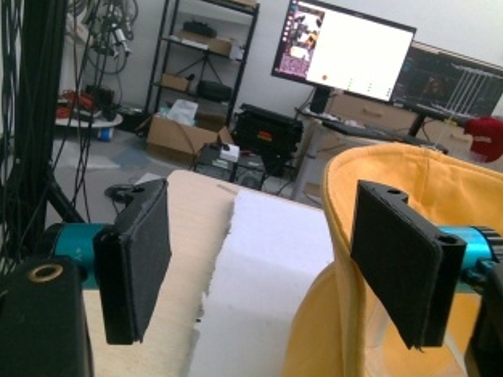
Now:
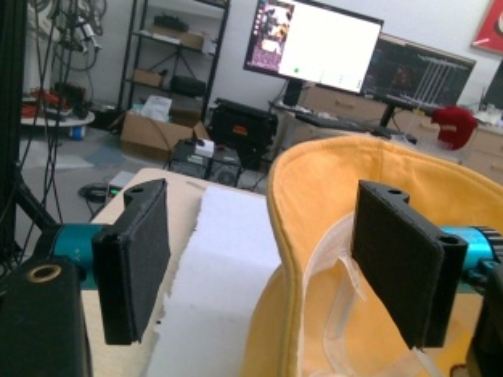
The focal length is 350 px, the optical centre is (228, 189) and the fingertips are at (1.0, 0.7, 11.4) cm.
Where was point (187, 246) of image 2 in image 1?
[222, 248]
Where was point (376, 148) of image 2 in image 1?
[422, 156]
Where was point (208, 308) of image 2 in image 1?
[244, 309]
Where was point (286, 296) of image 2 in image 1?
[341, 298]
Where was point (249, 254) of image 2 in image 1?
[283, 258]
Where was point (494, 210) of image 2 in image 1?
out of view
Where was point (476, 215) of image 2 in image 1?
out of view
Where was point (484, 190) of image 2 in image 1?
out of view
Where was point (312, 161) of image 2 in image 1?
[359, 167]
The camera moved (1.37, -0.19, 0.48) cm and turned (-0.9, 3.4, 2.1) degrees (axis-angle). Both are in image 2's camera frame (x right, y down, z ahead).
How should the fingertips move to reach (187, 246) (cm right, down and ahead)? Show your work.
Same point in image 1: (222, 248)
Lens distortion: small
Corrected for the turn = (222, 248) rotated by (0.9, -3.4, -2.1) degrees = (203, 243)
Disparity in x = 203 - 187 = 16 px
Pixels from centre = 203 - 228 = -25 px
Depth = (focal length * move right - pixels from centre * move ahead) / disparity = (350 * 1.37 - (-25) * 0.48) / 16 = (479.5 - (-12)) / 16 = 491.5 / 16 = 30.7 cm
Right of the camera = (x - centre x) * depth / focal length = (187 - 228) * 30.7 / 350 = -3.6 cm
Down from the camera = (y - centre y) * depth / focal length = (246 - 189) * 30.7 / 350 = 5.0 cm
Offset = (right, down, depth) - fingertips = (-3.6, 5.0, 30.7) - (1.0, 0.7, 11.4) = (-4.6, 4.3, 19.3) cm
If I closed now, would that point be between the fingertips? no
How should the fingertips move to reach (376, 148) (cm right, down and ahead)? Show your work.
Same point in image 1: (422, 156)
Lens distortion: small
Corrected for the turn = (422, 156) rotated by (0.9, -3.4, -2.1) degrees = (395, 145)
Disparity in x = 395 - 376 = 19 px
Pixels from centre = 395 - 228 = 167 px
Depth = (focal length * move right - pixels from centre * move ahead) / disparity = (350 * 1.37 - 167 * 0.48) / 19 = (479.5 - 80.16) / 19 = 399.34 / 19 = 21.0 cm
Right of the camera = (x - centre x) * depth / focal length = (376 - 228) * 21.0 / 350 = 8.9 cm
Down from the camera = (y - centre y) * depth / focal length = (148 - 189) * 21.0 / 350 = -2.5 cm
Offset = (right, down, depth) - fingertips = (8.9, -2.5, 21.0) - (1.0, 0.7, 11.4) = (7.9, -3.2, 9.6) cm
If I closed now, would that point be between the fingertips? no
